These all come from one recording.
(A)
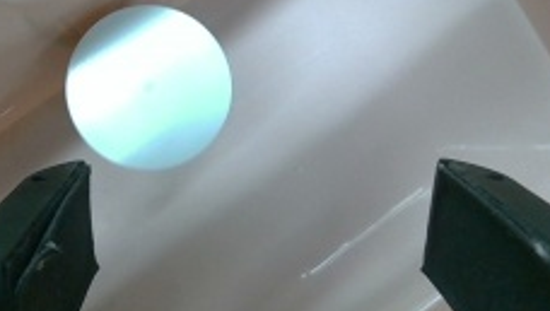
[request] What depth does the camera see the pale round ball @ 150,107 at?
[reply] 4.9 inches
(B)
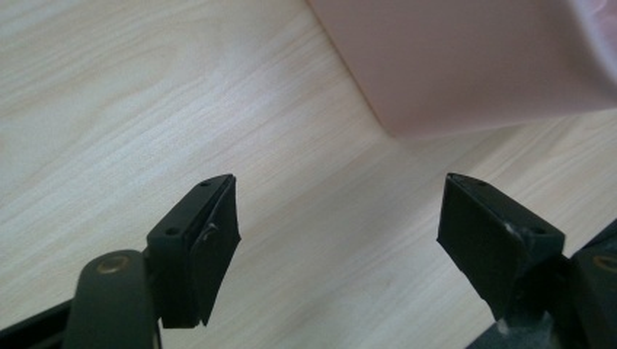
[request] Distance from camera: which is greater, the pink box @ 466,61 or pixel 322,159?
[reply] pixel 322,159
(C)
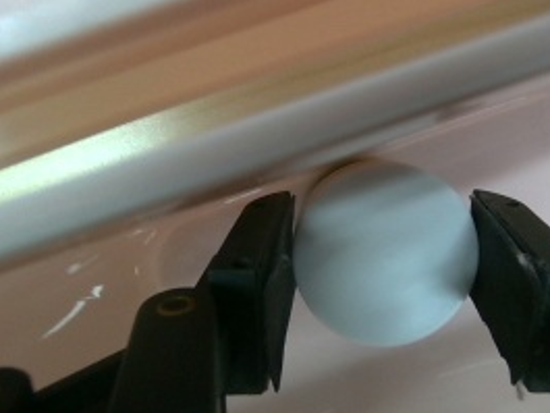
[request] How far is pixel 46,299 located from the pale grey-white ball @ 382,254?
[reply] 5.0 inches
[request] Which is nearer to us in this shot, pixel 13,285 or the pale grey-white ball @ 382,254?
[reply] the pale grey-white ball @ 382,254
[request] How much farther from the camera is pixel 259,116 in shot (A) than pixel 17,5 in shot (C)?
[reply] 1.4 inches
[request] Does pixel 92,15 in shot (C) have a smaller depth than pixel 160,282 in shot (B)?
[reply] no
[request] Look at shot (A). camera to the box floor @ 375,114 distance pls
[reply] 7.8 inches
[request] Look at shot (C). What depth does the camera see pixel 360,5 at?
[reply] 5.5 inches
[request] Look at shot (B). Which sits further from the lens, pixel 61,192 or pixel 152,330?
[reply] pixel 61,192
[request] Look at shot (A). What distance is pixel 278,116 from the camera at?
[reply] 7.4 inches
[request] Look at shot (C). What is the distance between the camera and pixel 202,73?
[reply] 5.8 inches
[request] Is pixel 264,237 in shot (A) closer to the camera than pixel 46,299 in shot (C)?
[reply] no
